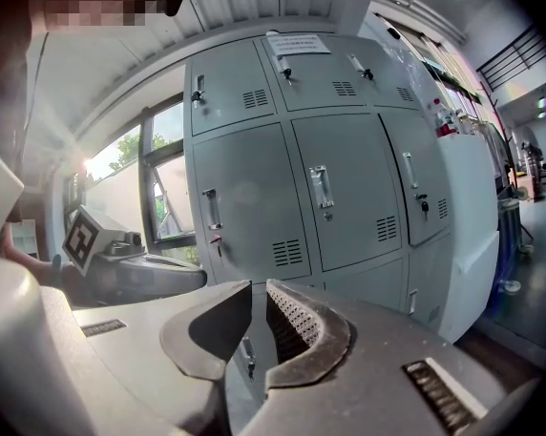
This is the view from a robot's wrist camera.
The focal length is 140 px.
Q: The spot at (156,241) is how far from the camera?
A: Around 1.093 meters.
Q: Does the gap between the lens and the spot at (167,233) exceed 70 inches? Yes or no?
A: no
